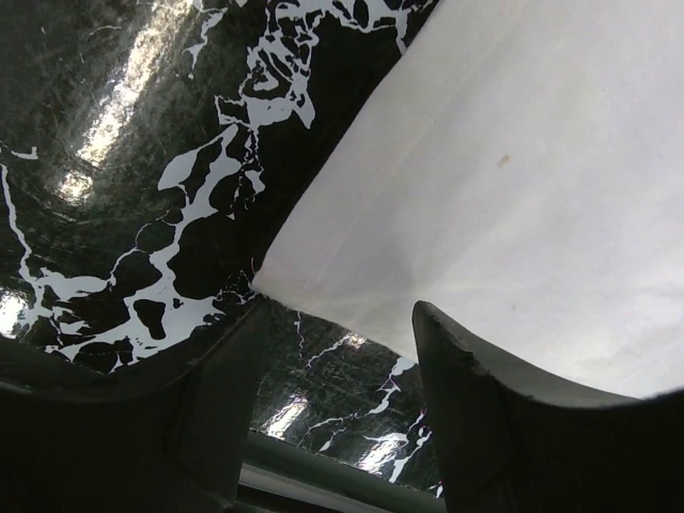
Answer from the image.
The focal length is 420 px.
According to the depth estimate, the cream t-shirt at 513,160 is 0.142 meters from the camera.
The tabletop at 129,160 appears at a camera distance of 0.121 meters.
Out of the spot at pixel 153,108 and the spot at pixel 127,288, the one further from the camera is the spot at pixel 127,288.
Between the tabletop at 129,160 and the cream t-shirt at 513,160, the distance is 0.123 meters.
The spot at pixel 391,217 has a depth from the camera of 0.144 meters.
